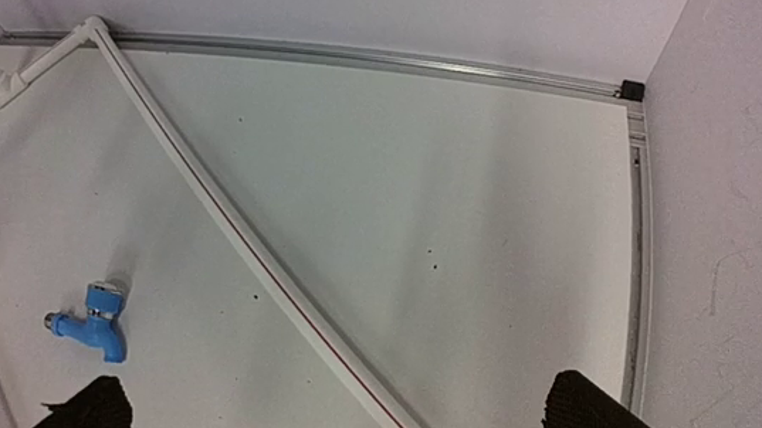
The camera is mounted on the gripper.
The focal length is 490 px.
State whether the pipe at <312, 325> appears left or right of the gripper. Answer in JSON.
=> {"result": "left"}
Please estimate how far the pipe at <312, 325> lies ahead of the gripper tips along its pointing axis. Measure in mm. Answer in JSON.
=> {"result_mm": 266}
